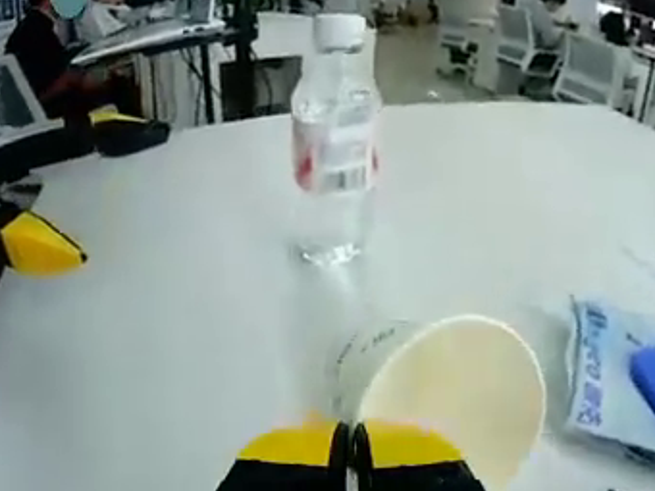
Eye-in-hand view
<question>If you read the image row by row starting at the top edge, which of the paper cup or the bottle seen at (334, 103) comes up first?
(a) the paper cup
(b) the bottle</question>
<answer>b</answer>
<question>In a Ken Burns effect going from the paper cup to the bottle seen at (334, 103), does the view drift left or right?
(a) right
(b) left</question>
<answer>b</answer>
<question>To set a cup at the far right of the pair in the image, next to which object should it go, the paper cup or the bottle seen at (334, 103)?
(a) the bottle
(b) the paper cup</question>
<answer>b</answer>
<question>Starting a slow upward pan at the bottom of the picture, which would a viewer see before the other: the paper cup or the bottle seen at (334, 103)?
(a) the bottle
(b) the paper cup</question>
<answer>b</answer>
